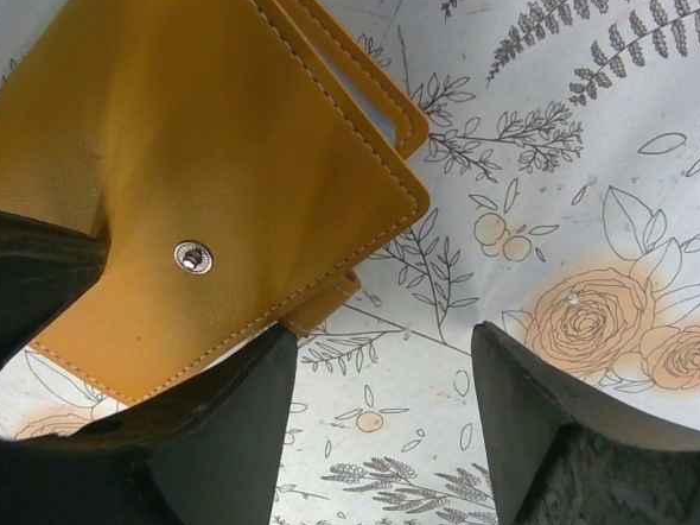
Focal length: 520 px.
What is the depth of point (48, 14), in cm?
10.9
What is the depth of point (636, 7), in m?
0.117
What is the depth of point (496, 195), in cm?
13.7
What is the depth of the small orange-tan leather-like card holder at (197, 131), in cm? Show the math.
Physical size ≈ 8.4 cm
Opposite edges: (41, 38), (319, 322)
Size in pixels = √((319 − 41)² + (322 − 38)²) = 397 px
Distance from the camera = focal length × physical size / size in pixels = 520 × 8.4 / 397 = 11.0 cm
